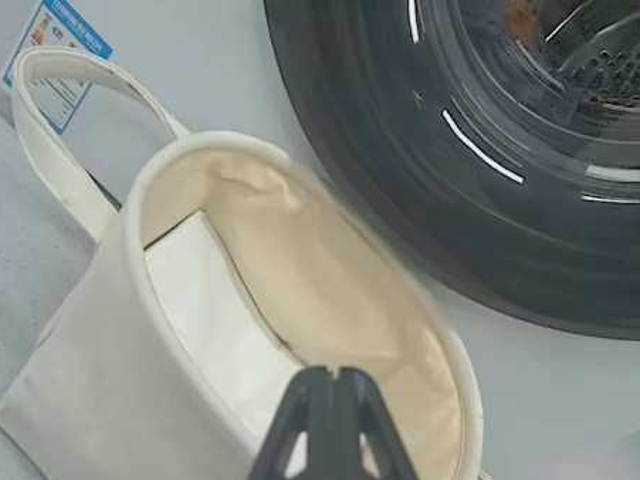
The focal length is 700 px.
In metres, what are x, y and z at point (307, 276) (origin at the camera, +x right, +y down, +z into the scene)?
(-0.012, 0.032, 0.592)

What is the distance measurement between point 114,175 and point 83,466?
0.29 m

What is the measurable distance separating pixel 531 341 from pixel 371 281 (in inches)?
5.61

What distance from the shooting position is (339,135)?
50.4cm

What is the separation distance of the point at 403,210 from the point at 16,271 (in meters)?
0.33

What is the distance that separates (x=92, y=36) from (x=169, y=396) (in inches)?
13.48

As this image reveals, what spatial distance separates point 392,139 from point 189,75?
0.18m

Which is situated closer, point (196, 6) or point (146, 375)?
point (146, 375)

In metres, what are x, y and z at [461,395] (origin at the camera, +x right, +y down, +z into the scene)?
(0.110, 0.122, 0.534)

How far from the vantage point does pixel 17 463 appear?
50.0 centimetres

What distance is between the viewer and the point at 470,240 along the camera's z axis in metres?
0.50

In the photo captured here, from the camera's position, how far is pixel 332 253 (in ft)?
1.89

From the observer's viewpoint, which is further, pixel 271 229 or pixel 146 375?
pixel 271 229

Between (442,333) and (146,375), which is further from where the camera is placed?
(442,333)

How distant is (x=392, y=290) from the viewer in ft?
1.88

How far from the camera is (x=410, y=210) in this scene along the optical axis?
50.9 cm

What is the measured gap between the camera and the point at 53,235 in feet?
2.10

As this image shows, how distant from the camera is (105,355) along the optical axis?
1.361 ft

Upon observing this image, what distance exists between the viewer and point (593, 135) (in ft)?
1.66

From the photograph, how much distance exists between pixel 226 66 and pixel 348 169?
131 mm

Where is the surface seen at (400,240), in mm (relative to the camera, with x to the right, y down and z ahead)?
(60, 2, 523)
